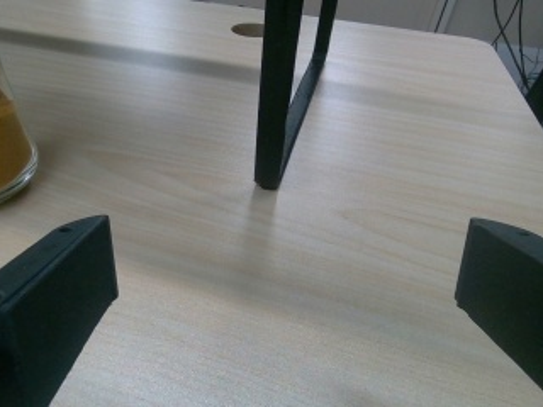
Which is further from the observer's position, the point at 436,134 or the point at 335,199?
the point at 436,134

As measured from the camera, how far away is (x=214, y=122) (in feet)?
0.542

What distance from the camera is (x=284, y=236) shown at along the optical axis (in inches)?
4.58

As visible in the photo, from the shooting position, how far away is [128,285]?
0.097 metres

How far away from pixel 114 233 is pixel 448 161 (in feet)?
0.434

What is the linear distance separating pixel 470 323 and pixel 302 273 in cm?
4.5

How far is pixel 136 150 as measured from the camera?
0.475 ft

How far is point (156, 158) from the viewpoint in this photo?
14.1cm

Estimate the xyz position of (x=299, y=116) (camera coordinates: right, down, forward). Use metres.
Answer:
(0.012, -0.040, 0.169)

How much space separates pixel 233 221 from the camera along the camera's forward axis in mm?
120

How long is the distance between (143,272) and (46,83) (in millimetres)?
139

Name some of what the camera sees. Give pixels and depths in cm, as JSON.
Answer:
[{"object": "black shelf leg", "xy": [284, 94], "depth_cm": 10.3}]

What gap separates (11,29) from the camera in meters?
0.237

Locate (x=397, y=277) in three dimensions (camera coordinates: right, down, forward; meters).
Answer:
(0.036, 0.021, 0.108)

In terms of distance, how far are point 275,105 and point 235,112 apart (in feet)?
0.237

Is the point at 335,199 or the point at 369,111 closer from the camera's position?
the point at 335,199

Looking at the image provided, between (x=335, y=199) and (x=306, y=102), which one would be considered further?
(x=306, y=102)

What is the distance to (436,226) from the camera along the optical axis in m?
0.126
